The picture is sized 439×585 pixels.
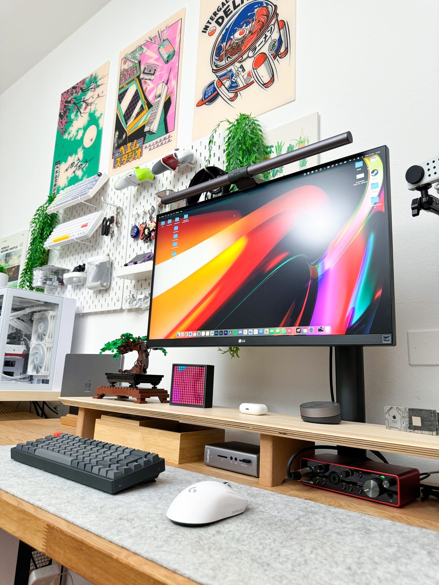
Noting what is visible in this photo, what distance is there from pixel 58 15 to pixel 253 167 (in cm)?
228

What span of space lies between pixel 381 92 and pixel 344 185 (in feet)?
1.46

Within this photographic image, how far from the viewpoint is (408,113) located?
1117 mm

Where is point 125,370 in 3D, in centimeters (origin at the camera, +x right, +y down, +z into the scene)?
(-30, 25, 133)

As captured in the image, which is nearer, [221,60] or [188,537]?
[188,537]

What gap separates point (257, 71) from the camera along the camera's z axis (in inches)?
60.7

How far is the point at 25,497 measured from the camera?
0.63 m

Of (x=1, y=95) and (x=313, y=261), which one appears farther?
(x=1, y=95)

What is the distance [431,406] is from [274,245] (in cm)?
53

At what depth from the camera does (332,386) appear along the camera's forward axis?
1.08 meters

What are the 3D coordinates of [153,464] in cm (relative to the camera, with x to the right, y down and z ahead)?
(-12, 31, 74)

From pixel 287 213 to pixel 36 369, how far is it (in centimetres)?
153

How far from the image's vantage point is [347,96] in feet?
4.14

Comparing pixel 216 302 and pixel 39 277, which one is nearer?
pixel 216 302

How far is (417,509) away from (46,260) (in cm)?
227

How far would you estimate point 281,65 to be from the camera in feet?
4.81

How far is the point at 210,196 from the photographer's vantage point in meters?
1.51

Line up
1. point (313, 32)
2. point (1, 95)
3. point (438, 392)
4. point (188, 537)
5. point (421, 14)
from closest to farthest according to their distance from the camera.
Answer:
point (188, 537), point (438, 392), point (421, 14), point (313, 32), point (1, 95)

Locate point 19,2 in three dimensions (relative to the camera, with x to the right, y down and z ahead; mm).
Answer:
(-1218, -1768, 2504)

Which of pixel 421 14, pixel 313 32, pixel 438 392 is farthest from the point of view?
pixel 313 32

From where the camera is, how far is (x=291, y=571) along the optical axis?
1.37 feet

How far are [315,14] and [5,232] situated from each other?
2.46m

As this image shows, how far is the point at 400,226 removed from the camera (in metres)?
1.08
